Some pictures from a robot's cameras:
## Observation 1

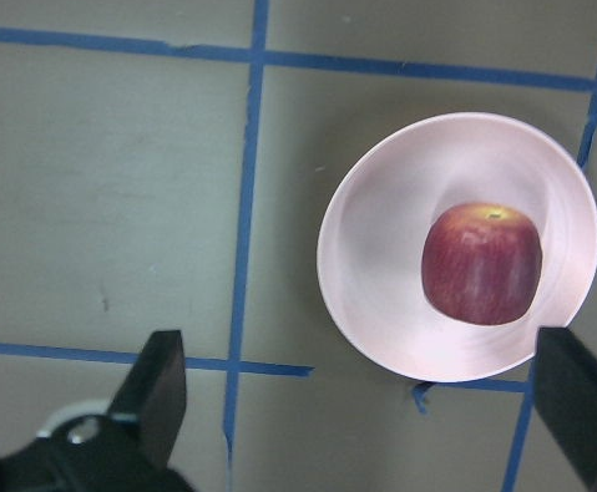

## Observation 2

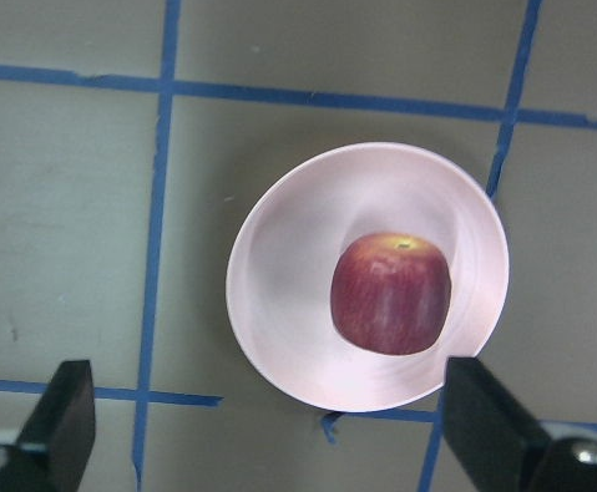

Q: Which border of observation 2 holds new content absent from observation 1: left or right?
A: right
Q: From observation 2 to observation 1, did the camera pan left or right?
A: left
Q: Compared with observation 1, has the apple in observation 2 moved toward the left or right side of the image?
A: left
